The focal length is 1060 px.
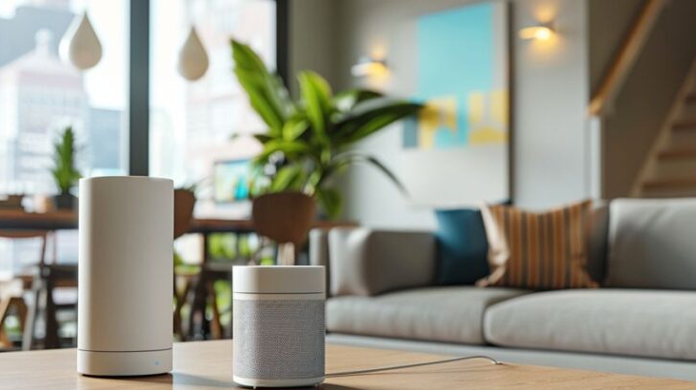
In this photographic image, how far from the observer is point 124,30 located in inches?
278

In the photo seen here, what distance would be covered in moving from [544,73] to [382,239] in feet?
8.74

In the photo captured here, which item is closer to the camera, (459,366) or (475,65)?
(459,366)

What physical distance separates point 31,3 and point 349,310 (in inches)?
141

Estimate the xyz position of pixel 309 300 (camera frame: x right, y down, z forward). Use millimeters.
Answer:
(-44, 122, 1233)

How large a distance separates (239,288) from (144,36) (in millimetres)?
6081

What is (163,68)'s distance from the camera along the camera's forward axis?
7.27 m

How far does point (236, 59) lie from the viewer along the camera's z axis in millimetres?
7031

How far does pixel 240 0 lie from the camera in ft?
25.5

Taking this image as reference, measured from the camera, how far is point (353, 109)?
7455mm

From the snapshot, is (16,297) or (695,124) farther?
(695,124)

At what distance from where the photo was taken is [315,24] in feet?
26.5

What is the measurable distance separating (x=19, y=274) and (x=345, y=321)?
2.66 metres

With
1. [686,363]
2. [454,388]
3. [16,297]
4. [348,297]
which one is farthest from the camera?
[16,297]

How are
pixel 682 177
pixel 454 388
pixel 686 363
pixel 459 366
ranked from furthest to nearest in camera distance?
pixel 682 177
pixel 686 363
pixel 459 366
pixel 454 388

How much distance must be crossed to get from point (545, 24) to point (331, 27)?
6.94 feet

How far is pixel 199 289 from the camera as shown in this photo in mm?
5407

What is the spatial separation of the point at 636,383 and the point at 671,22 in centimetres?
653

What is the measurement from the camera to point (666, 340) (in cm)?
320

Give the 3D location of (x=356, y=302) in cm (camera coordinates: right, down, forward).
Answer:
(3, 43, 426)

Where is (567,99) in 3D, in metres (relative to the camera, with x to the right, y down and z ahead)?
(1.34, -0.59, 6.46)

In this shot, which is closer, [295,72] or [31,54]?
[31,54]

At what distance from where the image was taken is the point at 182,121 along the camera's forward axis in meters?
7.36
